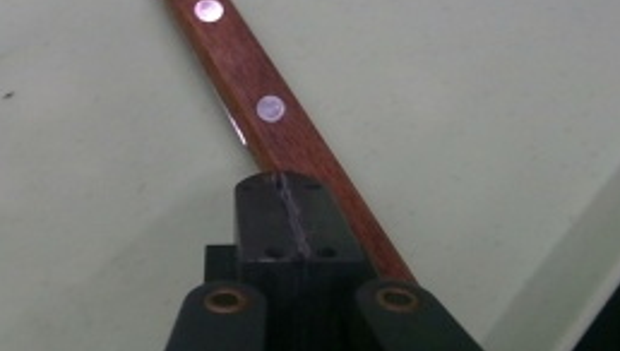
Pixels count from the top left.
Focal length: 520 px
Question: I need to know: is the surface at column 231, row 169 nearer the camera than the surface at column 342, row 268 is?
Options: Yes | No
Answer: No

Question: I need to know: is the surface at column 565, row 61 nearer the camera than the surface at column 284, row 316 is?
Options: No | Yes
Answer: No

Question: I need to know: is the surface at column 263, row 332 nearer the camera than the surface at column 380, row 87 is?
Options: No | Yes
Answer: Yes

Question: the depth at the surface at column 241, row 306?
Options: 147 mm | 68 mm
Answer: 68 mm

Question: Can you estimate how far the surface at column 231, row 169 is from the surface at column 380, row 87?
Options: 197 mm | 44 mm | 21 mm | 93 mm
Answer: 44 mm

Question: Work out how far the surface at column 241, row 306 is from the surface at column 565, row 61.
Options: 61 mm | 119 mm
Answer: 119 mm

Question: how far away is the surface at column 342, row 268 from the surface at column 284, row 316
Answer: 11 mm

